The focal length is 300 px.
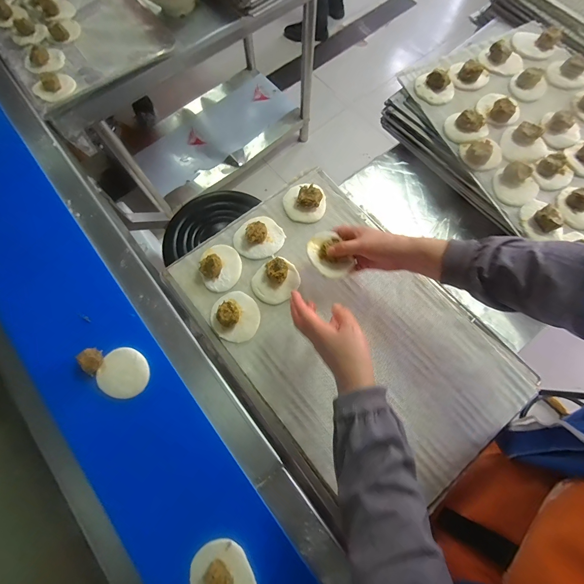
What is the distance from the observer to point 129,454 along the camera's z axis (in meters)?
0.60

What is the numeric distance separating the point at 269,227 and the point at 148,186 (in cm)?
79.7

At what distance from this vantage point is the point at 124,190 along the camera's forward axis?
161.3 cm

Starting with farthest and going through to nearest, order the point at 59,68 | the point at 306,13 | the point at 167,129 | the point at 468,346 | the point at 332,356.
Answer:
the point at 167,129
the point at 306,13
the point at 59,68
the point at 468,346
the point at 332,356

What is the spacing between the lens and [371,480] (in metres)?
0.30

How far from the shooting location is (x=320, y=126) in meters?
1.72

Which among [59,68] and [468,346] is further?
[59,68]

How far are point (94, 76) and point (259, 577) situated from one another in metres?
1.23

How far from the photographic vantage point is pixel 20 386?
1.715 feet

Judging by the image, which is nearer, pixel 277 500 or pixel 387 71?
pixel 277 500

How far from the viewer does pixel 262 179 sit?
158.6 cm

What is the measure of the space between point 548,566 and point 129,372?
1.848 feet

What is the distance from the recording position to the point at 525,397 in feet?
1.72

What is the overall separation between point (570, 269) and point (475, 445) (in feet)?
1.06

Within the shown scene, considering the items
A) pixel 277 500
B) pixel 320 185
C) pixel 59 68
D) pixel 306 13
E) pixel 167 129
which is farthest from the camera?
pixel 167 129

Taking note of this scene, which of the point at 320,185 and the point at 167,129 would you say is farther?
the point at 167,129

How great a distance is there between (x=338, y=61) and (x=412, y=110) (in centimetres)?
159.5

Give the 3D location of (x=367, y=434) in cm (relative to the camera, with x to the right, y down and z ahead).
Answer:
(8.1, 15.3, 32.6)

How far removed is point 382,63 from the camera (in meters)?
1.95

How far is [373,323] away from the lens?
1.827ft

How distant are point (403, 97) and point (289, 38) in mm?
1791

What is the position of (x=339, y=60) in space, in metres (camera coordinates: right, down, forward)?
(0.297, -1.447, 1.901)

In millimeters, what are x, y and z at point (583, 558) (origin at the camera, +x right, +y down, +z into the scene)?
(209, 190, 217)
